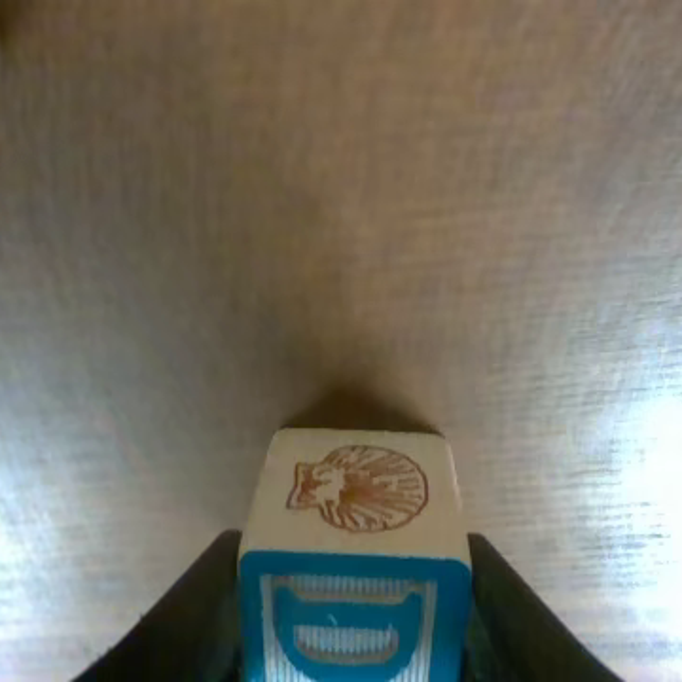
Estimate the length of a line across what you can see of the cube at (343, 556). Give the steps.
Physical size ≈ 2.8 cm
Endpoints: (241, 556), (468, 556)
Apparent size = 468 - 241 = 227 px
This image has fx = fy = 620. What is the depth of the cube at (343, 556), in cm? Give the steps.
Distance from the camera = focal length × physical size / apparent size = 620 × 2.8 / 227 = 7.6 cm
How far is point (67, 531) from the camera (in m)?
0.116
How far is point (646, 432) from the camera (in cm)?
10.3
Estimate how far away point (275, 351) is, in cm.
10.0
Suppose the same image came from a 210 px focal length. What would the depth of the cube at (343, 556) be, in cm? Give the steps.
Distance from the camera = focal length × physical size / apparent size = 210 × 2.8 / 227 = 2.6 cm
